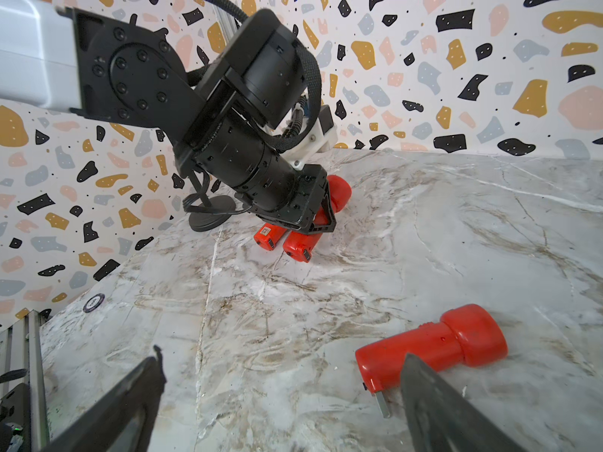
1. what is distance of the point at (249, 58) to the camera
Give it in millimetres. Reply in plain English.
Measured from the camera, the point at (249, 58) is 192mm away.
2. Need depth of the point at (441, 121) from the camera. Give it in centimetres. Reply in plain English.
Looking through the camera, the point at (441, 121) is about 52.4cm away.
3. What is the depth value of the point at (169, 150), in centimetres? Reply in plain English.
The camera sees the point at (169, 150) at a depth of 64.4cm.
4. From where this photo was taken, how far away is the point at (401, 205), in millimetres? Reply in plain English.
Measured from the camera, the point at (401, 205) is 438mm away.
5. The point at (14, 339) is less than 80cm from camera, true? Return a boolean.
true
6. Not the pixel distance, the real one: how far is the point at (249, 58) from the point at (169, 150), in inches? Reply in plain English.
Straight-line distance, the point at (249, 58) to the point at (169, 150): 21.8in.
